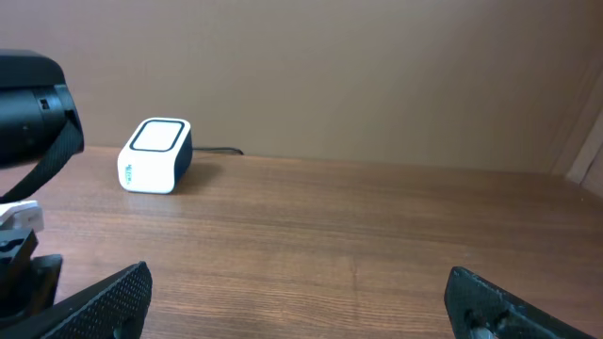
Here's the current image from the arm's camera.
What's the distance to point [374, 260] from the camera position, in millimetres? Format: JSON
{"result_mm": 373}
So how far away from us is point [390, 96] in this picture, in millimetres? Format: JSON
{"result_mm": 591}
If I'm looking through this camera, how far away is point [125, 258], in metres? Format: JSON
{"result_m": 0.352}
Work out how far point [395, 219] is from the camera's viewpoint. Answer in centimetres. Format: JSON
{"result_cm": 45.6}
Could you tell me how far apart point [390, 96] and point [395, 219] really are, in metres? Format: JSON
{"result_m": 0.257}
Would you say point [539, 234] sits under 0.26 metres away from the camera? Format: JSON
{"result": false}
